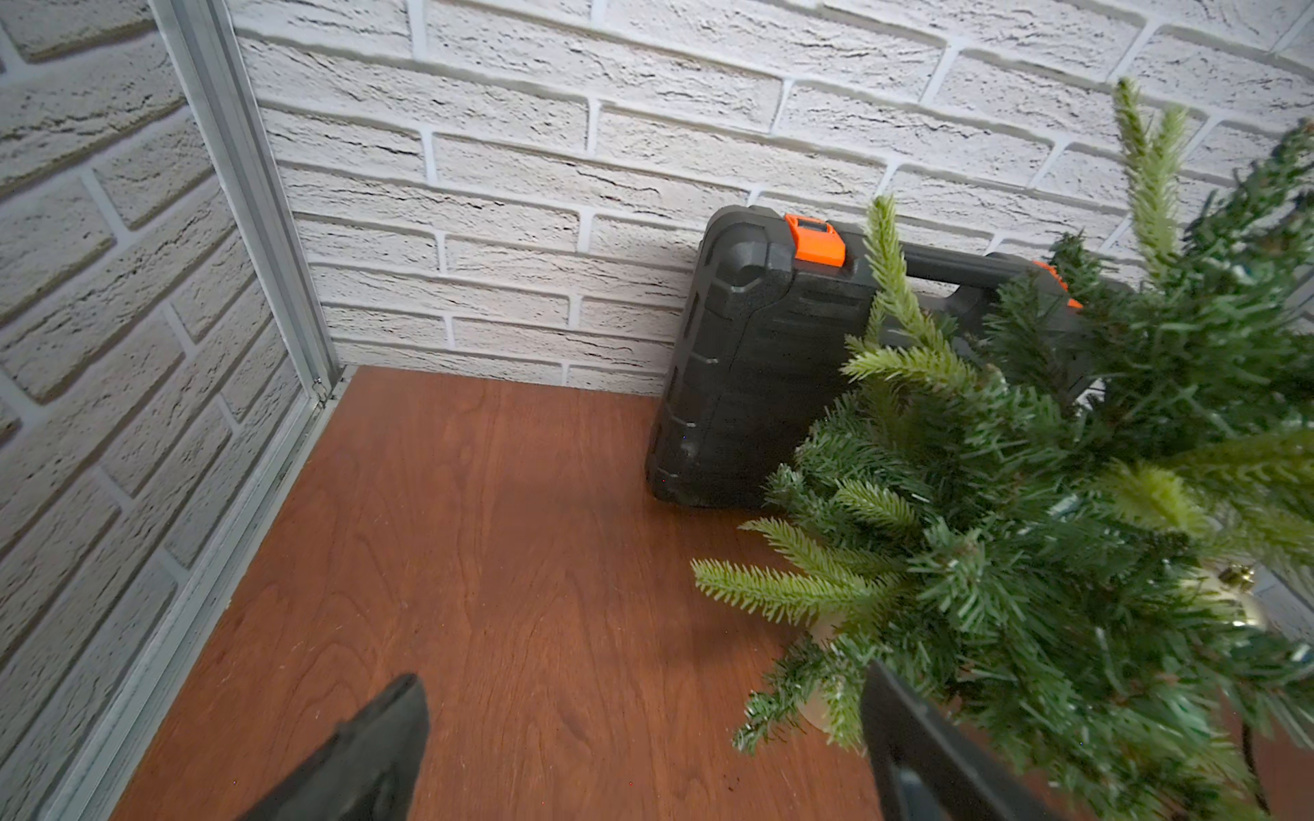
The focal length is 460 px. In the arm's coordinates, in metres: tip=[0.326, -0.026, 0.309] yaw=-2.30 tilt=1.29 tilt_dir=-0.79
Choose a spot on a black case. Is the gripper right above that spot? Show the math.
Black case: at (773, 309)
Going straight down, the gripper lands: below the picture
Offset right in the picture ≈ 0.101 m
Offset up in the picture ≈ 0.253 m
Picture right, in the arm's axes = (cos(yaw), sin(yaw)) = (cos(-2.30), sin(-2.30)) = (-0.666, -0.746)
Picture up, in the arm's axes = (-sin(yaw), cos(yaw)) = (0.746, -0.666)
Move = offset right × picture right + offset up × picture up = 0.101 × (-0.666, -0.746) + 0.253 × (0.746, -0.666) = (0.121, -0.244) m
Goal = tip + move = (0.326, -0.026) + (0.121, -0.244) = (0.447, -0.270) m
Length of the move = √(0.121² + (-0.244)²) = 0.272 m
Lined up (within 0.02 m)? 0.272 ≥ 0.02, so no
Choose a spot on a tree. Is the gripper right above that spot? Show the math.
Tree: at (1015, 528)
Going straight down, the gripper lands: below the picture
Offset right in the picture ≈ 0.194 m
Offset up in the picture ≈ 0.096 m
Picture right, in the arm's axes = (cos(yaw), sin(yaw)) = (cos(-2.30), sin(-2.30)) = (-0.666, -0.746)
Picture up, in the arm's axes = (-sin(yaw), cos(yaw)) = (0.746, -0.666)
Move = offset right × picture right + offset up × picture up = 0.194 × (-0.666, -0.746) + 0.096 × (0.746, -0.666) = (-0.058, -0.209) m
Goal = tip + move = (0.326, -0.026) + (-0.058, -0.209) = (0.268, -0.235) m
Length of the move = √((-0.058)² + (-0.209)²) = 0.217 m
Lined up (within 0.02 m)? 0.217 ≥ 0.02, so no
